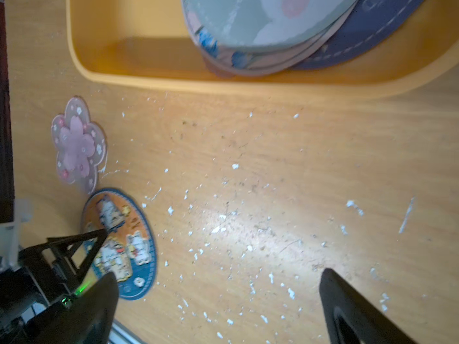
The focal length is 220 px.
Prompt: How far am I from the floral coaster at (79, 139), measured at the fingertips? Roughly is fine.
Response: About 37 cm.

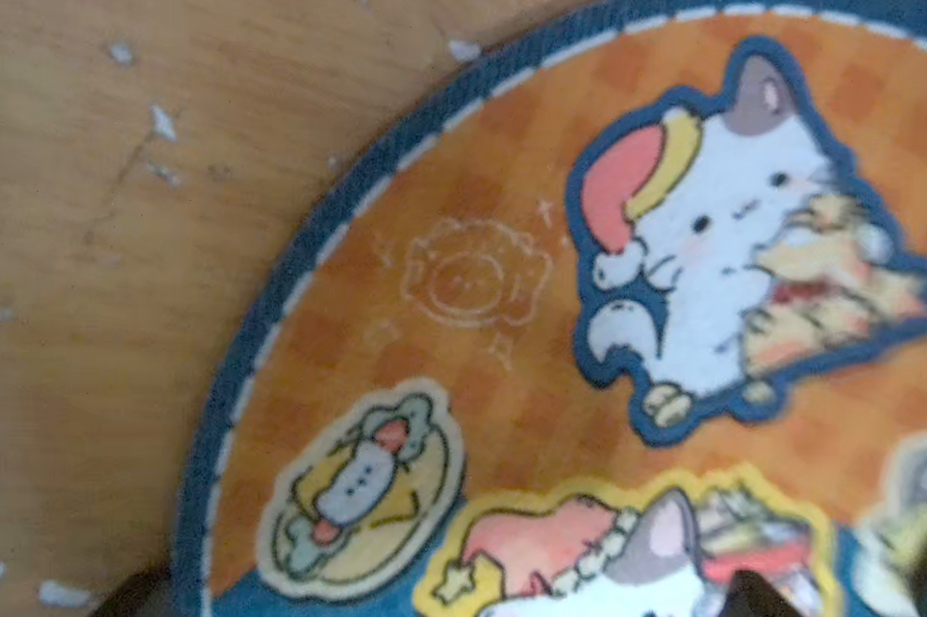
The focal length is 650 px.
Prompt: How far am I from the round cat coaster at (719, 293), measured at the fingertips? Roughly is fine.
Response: About 6 cm.

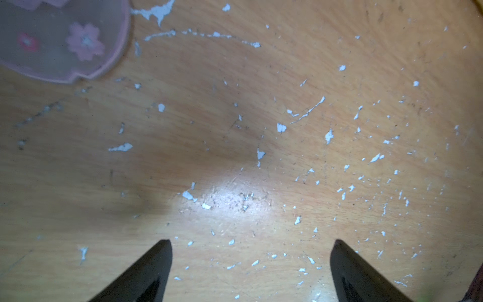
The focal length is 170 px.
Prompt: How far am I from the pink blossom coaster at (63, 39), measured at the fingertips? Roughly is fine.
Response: About 13 cm.

